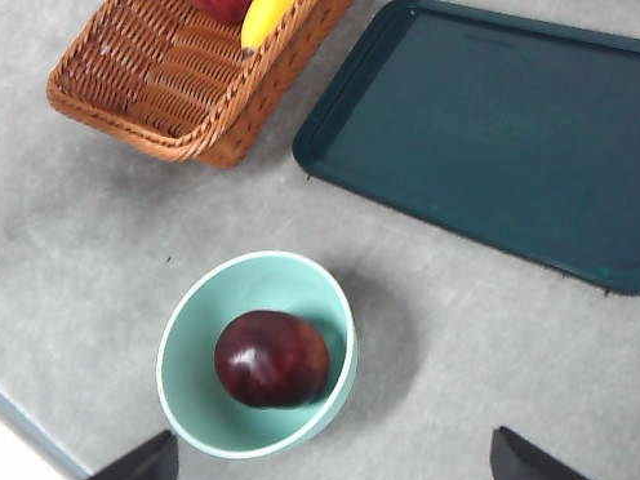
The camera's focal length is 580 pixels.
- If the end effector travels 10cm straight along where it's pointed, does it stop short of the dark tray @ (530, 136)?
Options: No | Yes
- Yes
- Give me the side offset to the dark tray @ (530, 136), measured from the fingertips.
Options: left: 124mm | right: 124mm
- right: 124mm
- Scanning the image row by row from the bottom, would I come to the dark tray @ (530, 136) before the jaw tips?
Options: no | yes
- no
